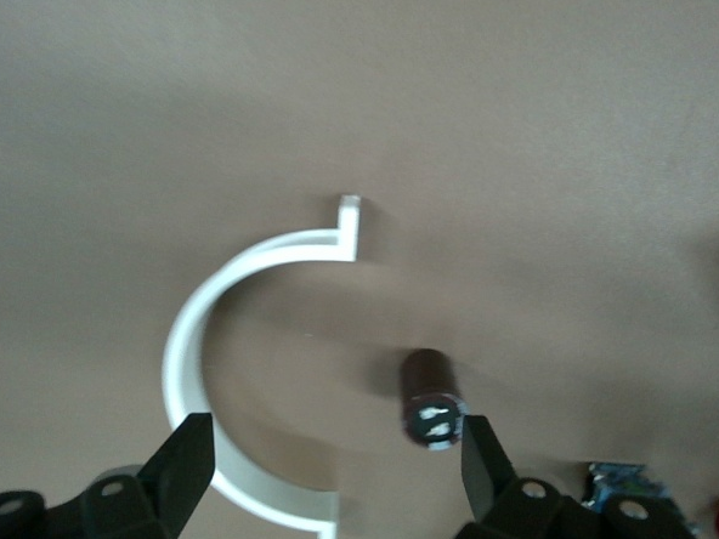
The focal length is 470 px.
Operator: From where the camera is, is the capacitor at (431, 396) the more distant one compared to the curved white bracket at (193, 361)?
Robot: No.
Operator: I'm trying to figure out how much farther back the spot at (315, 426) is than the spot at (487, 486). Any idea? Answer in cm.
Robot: About 14.3 centimetres.
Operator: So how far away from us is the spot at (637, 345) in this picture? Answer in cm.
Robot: 23.8 centimetres or so.
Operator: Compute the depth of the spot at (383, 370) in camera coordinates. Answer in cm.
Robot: Depth: 25.1 centimetres.
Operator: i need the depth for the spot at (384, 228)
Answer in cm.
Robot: 23.0 centimetres, roughly.
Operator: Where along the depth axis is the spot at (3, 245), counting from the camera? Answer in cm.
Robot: Looks like 24.6 centimetres.
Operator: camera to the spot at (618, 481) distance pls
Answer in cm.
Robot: It's roughly 25.1 centimetres from the lens.
